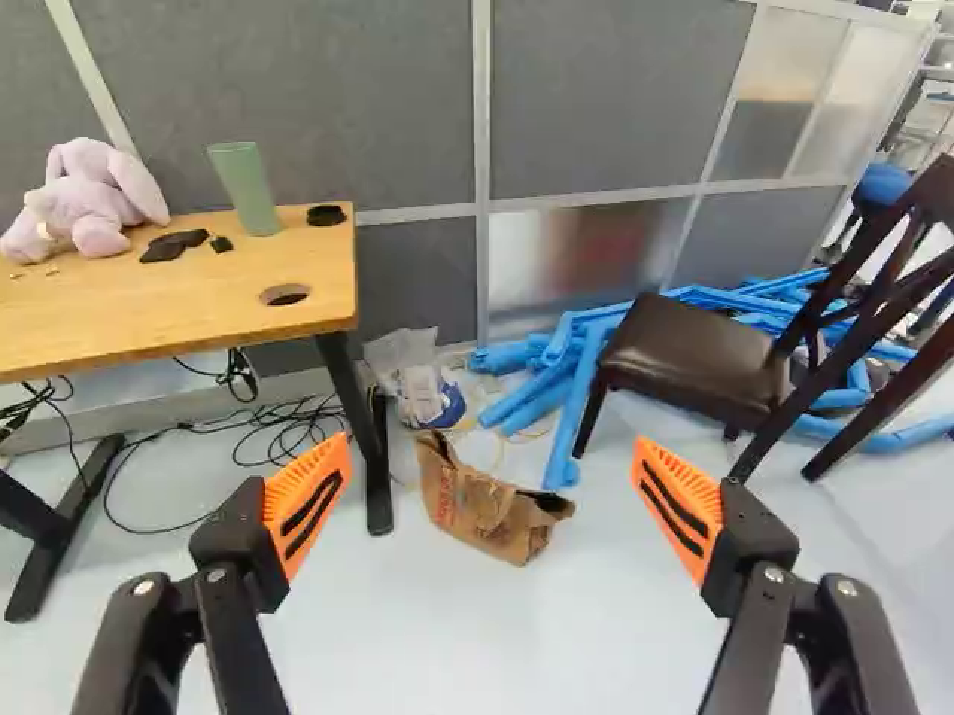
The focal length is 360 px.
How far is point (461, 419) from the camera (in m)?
1.29
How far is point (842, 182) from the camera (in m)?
1.48
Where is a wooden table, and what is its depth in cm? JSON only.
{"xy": [149, 325], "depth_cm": 51.4}
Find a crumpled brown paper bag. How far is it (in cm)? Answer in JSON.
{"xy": [486, 498], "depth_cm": 81.5}
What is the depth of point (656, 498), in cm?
15.7
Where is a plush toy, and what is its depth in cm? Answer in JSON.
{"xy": [91, 201], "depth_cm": 67.6}
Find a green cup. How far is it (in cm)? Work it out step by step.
Position in the image: (246, 186)
Opposite edges: (228, 194), (267, 181)
Size in pixels = √((267 − 228)² + (194 − 181)²) = 41 px
Physical size ≈ 8.2 cm
Distance = focal length × physical size ÷ size in pixels = 360 × 8.2 ÷ 41 = 72.0 cm
